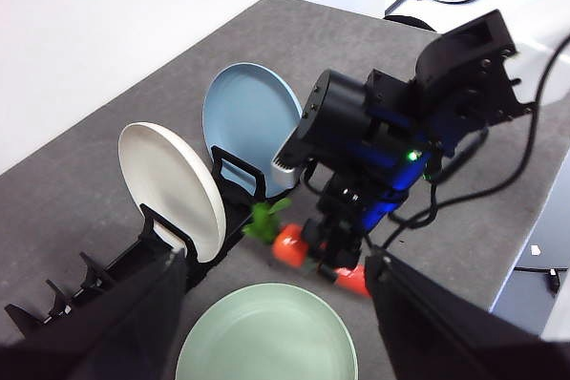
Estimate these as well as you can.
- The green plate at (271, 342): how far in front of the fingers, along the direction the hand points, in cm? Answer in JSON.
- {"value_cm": 30}
